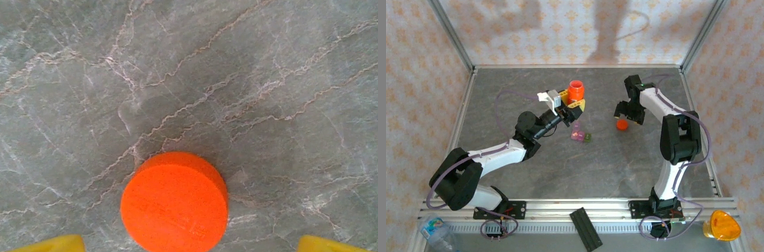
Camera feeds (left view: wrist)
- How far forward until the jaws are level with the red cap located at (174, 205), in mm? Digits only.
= 31
